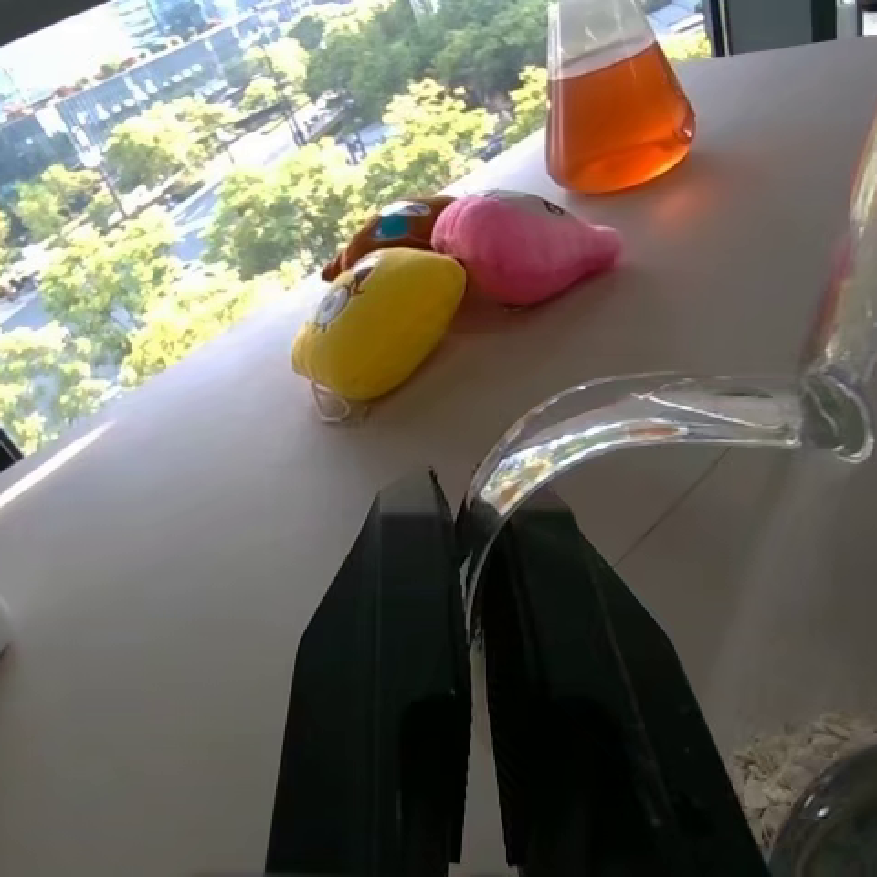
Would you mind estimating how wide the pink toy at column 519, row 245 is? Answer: 5.4 cm
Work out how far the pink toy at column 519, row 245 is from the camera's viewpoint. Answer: I'd say 35.3 cm.
